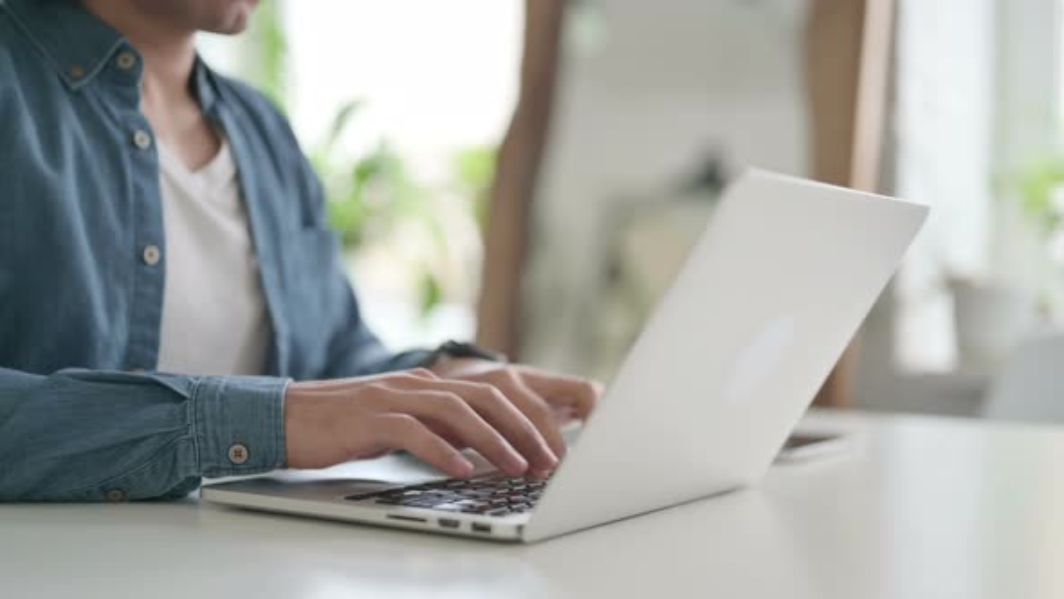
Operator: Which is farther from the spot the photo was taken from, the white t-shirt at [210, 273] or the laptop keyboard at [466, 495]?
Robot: the white t-shirt
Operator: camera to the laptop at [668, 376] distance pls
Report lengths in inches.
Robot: 41.2 in
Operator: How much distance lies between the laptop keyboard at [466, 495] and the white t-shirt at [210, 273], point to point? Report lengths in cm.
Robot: 48.7 cm
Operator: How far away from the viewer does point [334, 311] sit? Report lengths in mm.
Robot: 1721 mm
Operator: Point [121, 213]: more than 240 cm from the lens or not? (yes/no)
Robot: no
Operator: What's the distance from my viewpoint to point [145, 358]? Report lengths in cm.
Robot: 143.1 cm
